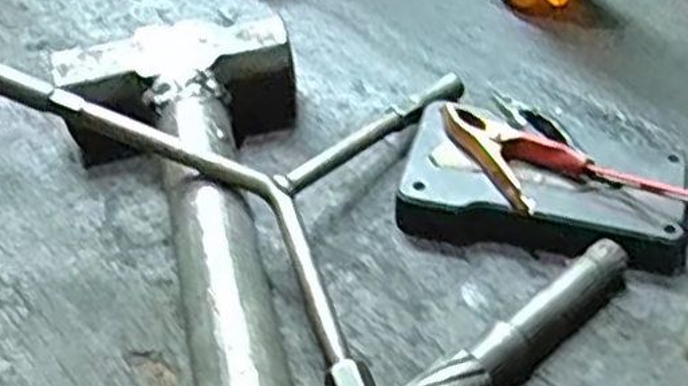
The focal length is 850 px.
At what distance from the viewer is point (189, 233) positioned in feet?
1.078

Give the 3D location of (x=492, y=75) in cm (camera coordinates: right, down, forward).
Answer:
(7.9, -6.2, 45.2)

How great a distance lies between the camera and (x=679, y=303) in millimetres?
336

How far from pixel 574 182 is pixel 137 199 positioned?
0.196 m

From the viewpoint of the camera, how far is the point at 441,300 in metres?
0.341

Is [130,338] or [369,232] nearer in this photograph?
[130,338]

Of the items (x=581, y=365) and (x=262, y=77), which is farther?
(x=262, y=77)

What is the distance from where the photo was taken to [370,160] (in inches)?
15.72

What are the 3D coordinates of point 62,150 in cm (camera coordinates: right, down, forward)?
(-13.8, -2.1, 41.9)

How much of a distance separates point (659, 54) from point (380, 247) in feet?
0.695

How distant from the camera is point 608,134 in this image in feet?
1.352

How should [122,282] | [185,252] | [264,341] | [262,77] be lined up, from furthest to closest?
[262,77], [122,282], [185,252], [264,341]

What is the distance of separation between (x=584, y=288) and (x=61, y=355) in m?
0.202

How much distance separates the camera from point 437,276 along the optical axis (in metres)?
0.349

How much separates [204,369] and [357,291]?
0.080 metres

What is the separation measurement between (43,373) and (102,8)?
0.845 feet

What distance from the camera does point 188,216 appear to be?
335 mm

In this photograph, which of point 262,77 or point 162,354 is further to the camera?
point 262,77

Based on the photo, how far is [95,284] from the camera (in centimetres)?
35.6

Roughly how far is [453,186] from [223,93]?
11.5 cm

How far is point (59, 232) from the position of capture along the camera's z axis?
37.8 centimetres

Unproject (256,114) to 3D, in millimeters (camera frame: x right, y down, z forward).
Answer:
(-42, -38, 412)

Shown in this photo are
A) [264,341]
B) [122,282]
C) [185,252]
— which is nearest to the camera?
[264,341]
